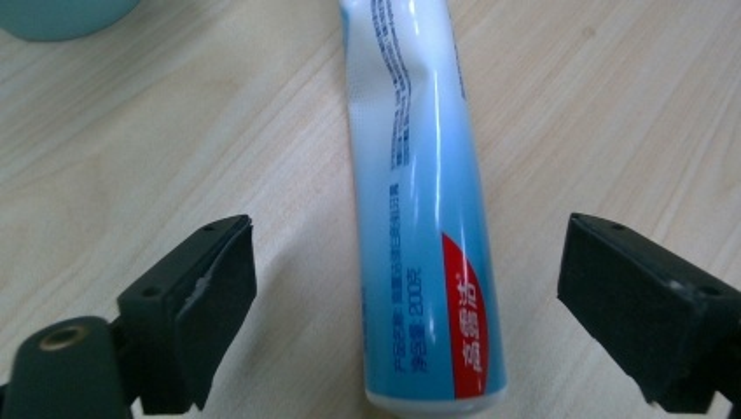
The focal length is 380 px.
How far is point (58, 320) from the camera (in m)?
0.115
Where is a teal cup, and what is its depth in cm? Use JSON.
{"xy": [37, 20], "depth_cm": 12.4}
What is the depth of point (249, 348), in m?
0.119
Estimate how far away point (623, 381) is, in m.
0.129
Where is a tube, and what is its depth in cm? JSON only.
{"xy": [436, 376], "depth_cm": 8.7}
